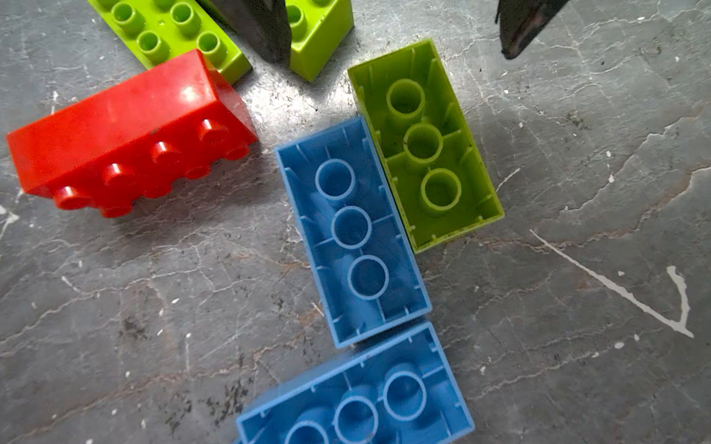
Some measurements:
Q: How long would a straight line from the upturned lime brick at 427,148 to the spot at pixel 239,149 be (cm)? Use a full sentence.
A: A straight line from the upturned lime brick at 427,148 to the spot at pixel 239,149 would be 7.0 centimetres long.
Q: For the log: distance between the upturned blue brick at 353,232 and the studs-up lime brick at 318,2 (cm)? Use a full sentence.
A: distance from the upturned blue brick at 353,232 to the studs-up lime brick at 318,2 is roughly 8.1 centimetres
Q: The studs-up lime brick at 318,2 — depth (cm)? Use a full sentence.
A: The distance between the lens and the studs-up lime brick at 318,2 is 12.0 centimetres.
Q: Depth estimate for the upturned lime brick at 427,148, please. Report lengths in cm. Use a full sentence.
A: The upturned lime brick at 427,148 is at a depth of 10.9 centimetres.
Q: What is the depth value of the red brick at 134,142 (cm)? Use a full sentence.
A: Relative to the camera, the red brick at 134,142 sits at a depth of 10.7 centimetres.
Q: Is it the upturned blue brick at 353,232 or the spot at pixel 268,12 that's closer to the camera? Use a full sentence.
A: Of the upturned blue brick at 353,232 and the spot at pixel 268,12, the lower depth value goes to the spot at pixel 268,12.
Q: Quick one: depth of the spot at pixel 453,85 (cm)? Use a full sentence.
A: The distance from the camera to the spot at pixel 453,85 is 13.0 centimetres.
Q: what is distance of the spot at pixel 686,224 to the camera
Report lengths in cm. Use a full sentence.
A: Seen from the camera, the spot at pixel 686,224 lies at a depth of 11.2 centimetres.
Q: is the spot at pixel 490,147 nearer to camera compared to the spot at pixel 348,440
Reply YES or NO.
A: NO
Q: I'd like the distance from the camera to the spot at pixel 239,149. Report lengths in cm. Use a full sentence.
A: Measured from the camera, the spot at pixel 239,149 is 12.6 centimetres away.
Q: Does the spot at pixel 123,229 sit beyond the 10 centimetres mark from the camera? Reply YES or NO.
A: YES
